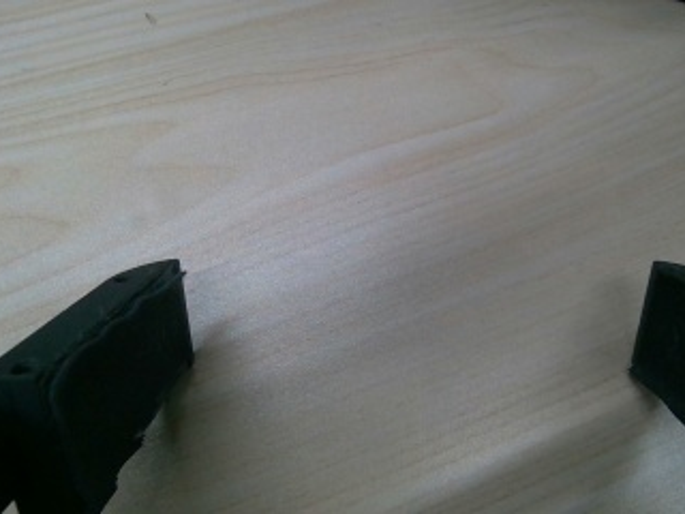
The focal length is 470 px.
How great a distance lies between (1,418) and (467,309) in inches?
3.22

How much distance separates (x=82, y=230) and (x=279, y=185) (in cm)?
4.9

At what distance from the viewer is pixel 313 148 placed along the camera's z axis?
124 millimetres

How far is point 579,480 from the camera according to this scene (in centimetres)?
8.5

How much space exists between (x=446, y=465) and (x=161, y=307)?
60mm

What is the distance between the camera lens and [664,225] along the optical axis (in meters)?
0.108

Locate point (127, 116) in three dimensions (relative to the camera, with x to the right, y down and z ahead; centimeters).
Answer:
(-5.9, -3.9, 13.3)

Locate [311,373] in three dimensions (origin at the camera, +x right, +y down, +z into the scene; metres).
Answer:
(-0.006, 0.024, 0.098)

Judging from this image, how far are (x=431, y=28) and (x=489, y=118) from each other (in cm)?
3.9

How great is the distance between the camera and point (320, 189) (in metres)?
0.118

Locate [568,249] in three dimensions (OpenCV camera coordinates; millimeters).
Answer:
(53, -2, 106)

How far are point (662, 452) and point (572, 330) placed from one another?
28mm

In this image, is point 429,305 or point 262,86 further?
point 262,86

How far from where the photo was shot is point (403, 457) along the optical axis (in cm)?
9.0

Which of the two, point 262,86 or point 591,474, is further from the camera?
point 262,86

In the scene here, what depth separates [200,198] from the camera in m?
0.119

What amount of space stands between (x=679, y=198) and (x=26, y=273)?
0.159 meters

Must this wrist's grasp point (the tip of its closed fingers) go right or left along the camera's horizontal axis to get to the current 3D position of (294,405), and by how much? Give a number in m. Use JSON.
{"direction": "left", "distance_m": 0.027}

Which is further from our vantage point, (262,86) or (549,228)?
(262,86)

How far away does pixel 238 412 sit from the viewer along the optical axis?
0.096 meters

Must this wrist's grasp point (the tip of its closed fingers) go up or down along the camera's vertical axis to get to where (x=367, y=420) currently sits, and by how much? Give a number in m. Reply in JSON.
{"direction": "down", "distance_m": 0.025}

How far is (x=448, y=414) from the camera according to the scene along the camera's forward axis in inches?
3.64

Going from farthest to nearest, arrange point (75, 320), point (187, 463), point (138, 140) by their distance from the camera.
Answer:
1. point (138, 140)
2. point (187, 463)
3. point (75, 320)

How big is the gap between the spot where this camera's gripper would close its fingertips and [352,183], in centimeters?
3.1

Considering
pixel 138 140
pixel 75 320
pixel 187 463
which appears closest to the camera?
pixel 75 320

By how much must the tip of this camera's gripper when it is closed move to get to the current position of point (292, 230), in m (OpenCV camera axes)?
(-0.029, -0.014, 0.001)

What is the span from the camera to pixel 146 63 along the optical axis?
142 mm
